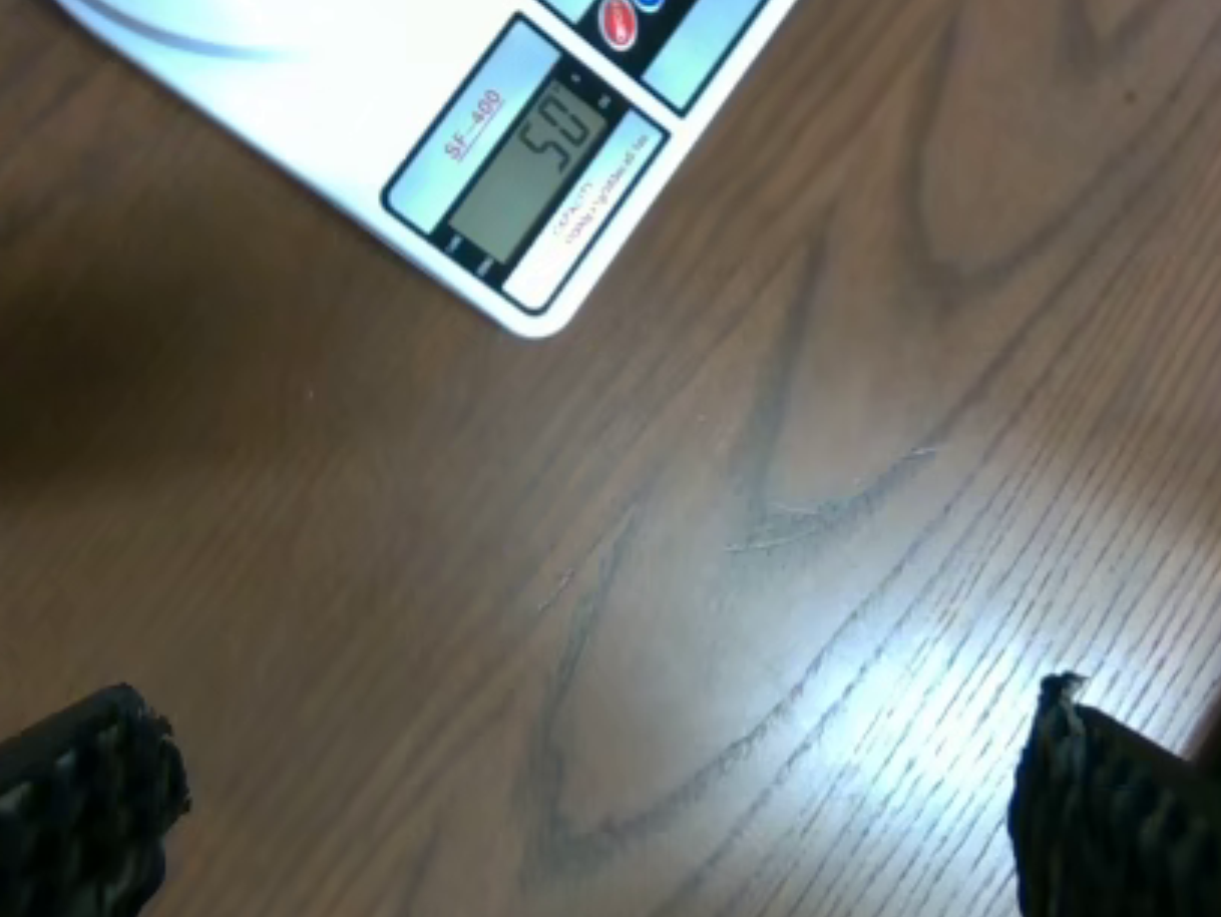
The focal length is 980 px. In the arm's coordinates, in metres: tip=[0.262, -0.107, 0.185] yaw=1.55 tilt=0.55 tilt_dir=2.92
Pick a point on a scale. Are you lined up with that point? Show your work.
Scale: pixel (482, 76)
Where the gripper would land: (522, 579)
Error right in the picture ≈ -0.013 m
Error up in the picture ≈ 0.141 m
Picture right, in the arm's axes = (cos(yaw), sin(yaw)) = (cos(1.55), sin(1.55)) = (0.021, 1.000)
Picture up, in the arm's axes = (-sin(yaw), cos(yaw)) = (-1.000, 0.021)
Move = error right × picture right + error up × picture up = -0.013 × (0.021, 1.000) + 0.141 × (-1.000, 0.021) = (-0.141, -0.010) m
Goal = tip + move = (0.262, -0.107) + (-0.141, -0.010) = (0.121, -0.117) m
Length of the move = √((-0.141)² + (-0.010)²) = 0.141 m
Lined up (within 0.02 m)? 0.141 ≥ 0.02, so no
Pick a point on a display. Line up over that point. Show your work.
Display: pixel (548, 145)
Where the gripper would land: (522, 579)
Error right in the picture ≈ 0.005 m
Error up in the picture ≈ 0.123 m
Picture right, in the arm's axes = (cos(yaw), sin(yaw)) = (cos(1.55), sin(1.55)) = (0.021, 1.000)
Picture up, in the arm's axes = (-sin(yaw), cos(yaw)) = (-1.000, 0.021)
Move = error right × picture right + error up × picture up = 0.005 × (0.021, 1.000) + 0.123 × (-1.000, 0.021) = (-0.123, 0.008) m
Goal = tip + move = (0.262, -0.107) + (-0.123, 0.008) = (0.139, -0.099) m
Length of the move = √((-0.123)² + 0.008²) = 0.123 m
Already lined up (within 0.02 m)? 0.123 ≥ 0.02, so no
